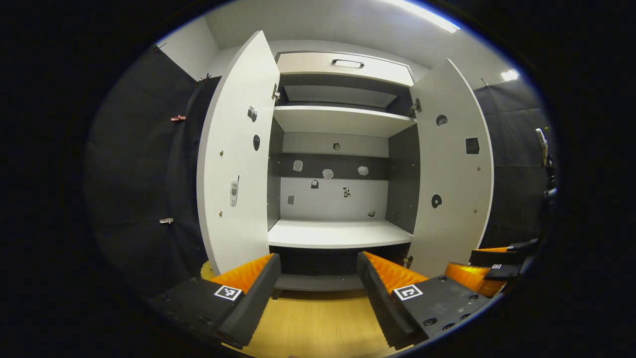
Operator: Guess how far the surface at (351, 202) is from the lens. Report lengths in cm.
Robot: 71.4
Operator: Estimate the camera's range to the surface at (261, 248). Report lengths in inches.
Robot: 14.4
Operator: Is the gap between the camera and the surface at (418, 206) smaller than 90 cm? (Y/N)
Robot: Y
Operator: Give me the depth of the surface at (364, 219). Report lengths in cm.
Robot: 71.9
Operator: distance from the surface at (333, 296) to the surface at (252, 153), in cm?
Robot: 68.6
